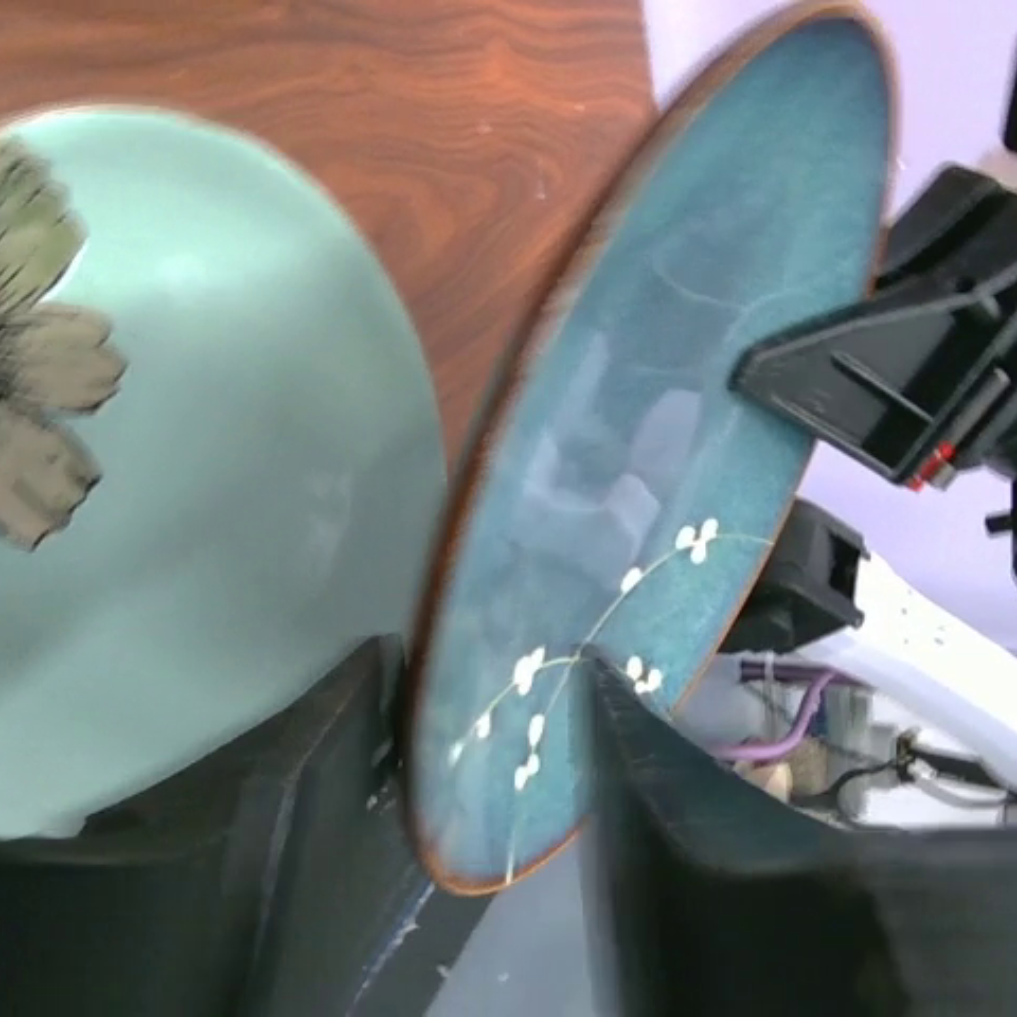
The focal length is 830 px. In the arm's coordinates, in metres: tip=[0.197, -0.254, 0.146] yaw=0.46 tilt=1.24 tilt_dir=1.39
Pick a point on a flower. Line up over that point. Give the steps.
Flower: at (32, 361)
Going straight down, the gripper lands at: (457, 649)
Gap right in the picture ≈ -0.015 m
Gap up in the picture ≈ 0.061 m
Picture right, in the arm's axes = (cos(yaw), sin(yaw)) = (cos(0.46), sin(0.46)) = (0.896, 0.444)
Picture up, in the arm's axes = (-sin(yaw), cos(yaw)) = (-0.444, 0.896)
Move = gap right × picture right + gap up × picture up = -0.015 × (0.896, 0.444) + 0.061 × (-0.444, 0.896) = (-0.041, 0.048) m
New position = tip + move = (0.197, -0.254) + (-0.041, 0.048) = (0.156, -0.206) m
Length of the move = √((-0.041)² + 0.048²) = 0.063 m
Lined up before the move (within 0.02 m)? 0.063 ≥ 0.02, so no
